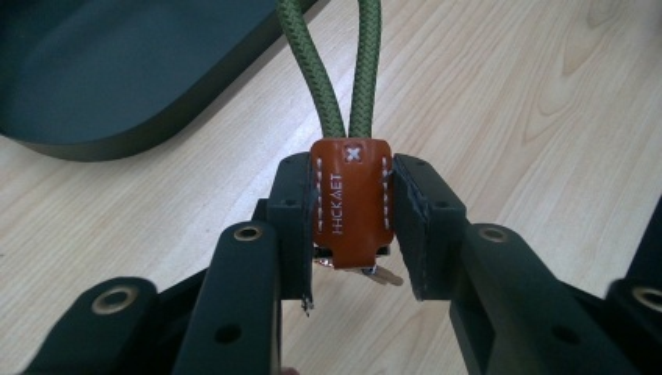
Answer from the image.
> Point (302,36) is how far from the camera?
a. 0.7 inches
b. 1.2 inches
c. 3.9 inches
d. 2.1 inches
c
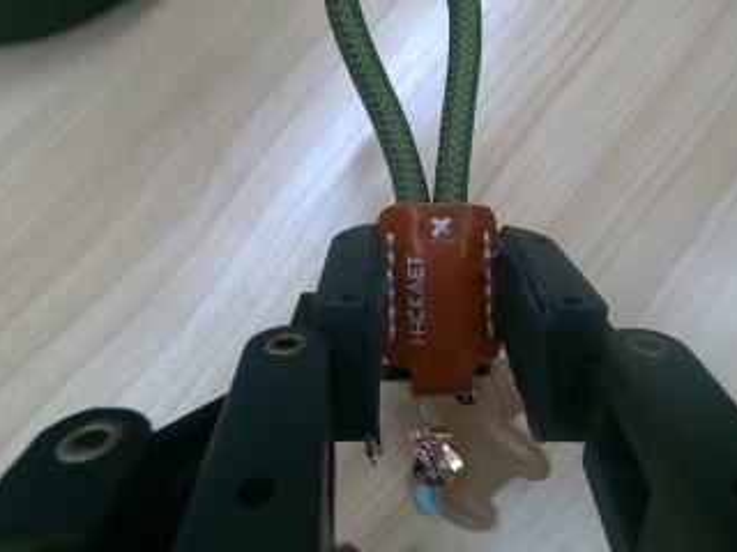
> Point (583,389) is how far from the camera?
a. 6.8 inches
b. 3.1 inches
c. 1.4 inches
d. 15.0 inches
b
